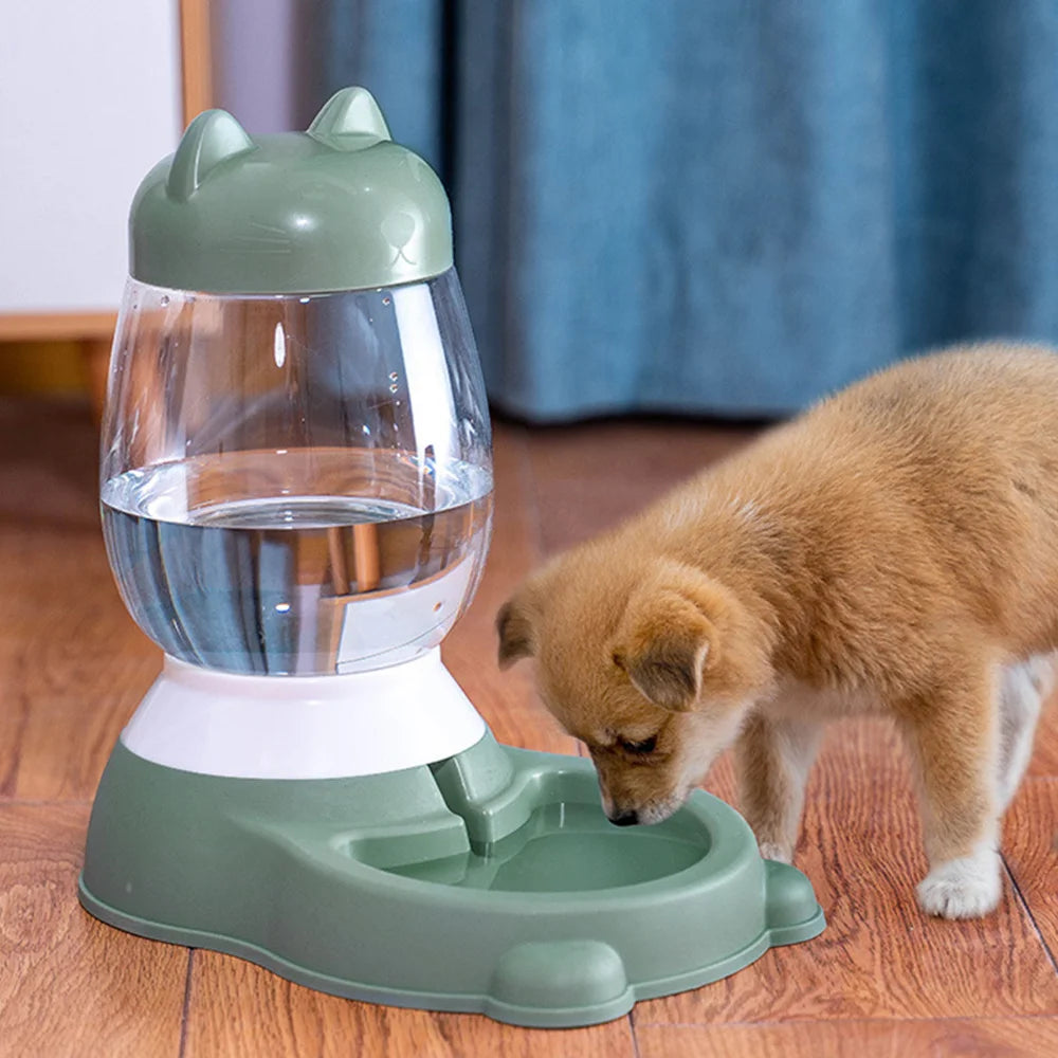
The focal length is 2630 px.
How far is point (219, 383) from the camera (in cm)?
116.8
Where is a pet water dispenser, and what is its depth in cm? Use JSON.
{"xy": [347, 621], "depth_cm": 108.4}
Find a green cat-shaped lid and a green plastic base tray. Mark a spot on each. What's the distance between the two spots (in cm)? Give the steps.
Green cat-shaped lid: at (291, 208), depth ≈ 99.1 cm
Green plastic base tray: at (440, 883), depth ≈ 101.6 cm
Difference in the image plane ≈ 26.3 cm
Depth difference = 101.6 - 99.1 = 2.5 cm
Distance = √(difference in the image plane² + depth difference²) = √(26.3² + 2.5²) = 26.4 cm
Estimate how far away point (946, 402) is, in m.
1.111
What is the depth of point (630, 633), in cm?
103.4
